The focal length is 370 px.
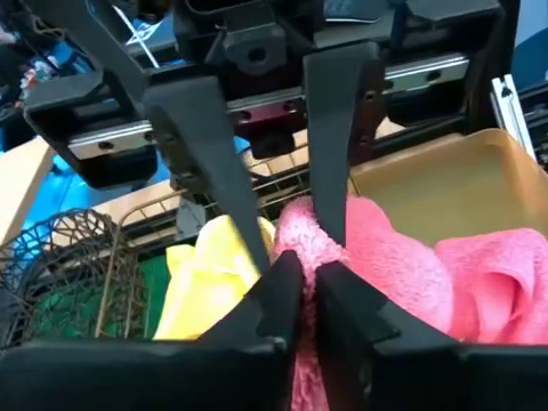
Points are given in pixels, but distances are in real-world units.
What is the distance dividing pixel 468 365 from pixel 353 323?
34 millimetres

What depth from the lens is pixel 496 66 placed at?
15.86 inches

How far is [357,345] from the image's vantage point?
0.06m

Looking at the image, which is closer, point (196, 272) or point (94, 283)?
point (196, 272)

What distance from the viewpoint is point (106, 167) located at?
0.17 meters

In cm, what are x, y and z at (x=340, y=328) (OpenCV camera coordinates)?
(1.3, 2.5, 7.4)

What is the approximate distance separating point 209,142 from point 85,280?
53.6 cm

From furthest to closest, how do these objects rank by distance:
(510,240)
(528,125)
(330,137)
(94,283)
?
1. (94,283)
2. (528,125)
3. (510,240)
4. (330,137)

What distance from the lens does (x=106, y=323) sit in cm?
37.6

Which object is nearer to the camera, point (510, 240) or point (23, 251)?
point (510, 240)

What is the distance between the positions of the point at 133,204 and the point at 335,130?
0.60 m

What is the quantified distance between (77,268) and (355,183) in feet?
1.51

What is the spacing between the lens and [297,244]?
0.11 meters

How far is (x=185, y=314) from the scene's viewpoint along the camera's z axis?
38.8 centimetres

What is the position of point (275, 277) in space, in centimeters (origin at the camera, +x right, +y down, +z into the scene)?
(0.0, 1.7, 8.7)

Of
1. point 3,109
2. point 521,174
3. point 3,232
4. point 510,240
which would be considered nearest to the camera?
point 510,240

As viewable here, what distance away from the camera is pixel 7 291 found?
0.58 meters

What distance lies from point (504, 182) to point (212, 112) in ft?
1.32

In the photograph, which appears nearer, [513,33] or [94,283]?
[513,33]

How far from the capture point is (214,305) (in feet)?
1.33

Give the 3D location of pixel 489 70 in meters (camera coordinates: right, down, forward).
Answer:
(0.234, -0.147, 0.407)

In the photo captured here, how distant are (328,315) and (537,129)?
51.2 cm

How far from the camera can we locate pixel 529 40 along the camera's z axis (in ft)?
3.27
